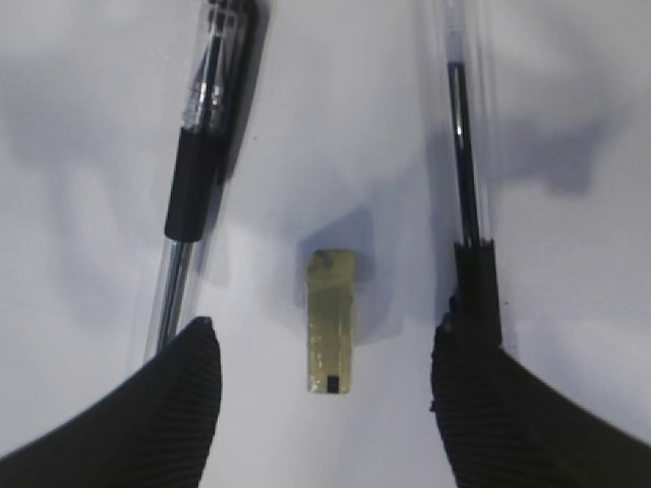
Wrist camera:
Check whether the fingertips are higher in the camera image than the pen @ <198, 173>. no
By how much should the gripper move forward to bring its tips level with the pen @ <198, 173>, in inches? 1.0 in
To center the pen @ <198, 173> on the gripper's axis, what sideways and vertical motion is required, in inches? 1.2 in to the left, 1.2 in up
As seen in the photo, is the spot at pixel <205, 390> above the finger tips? no
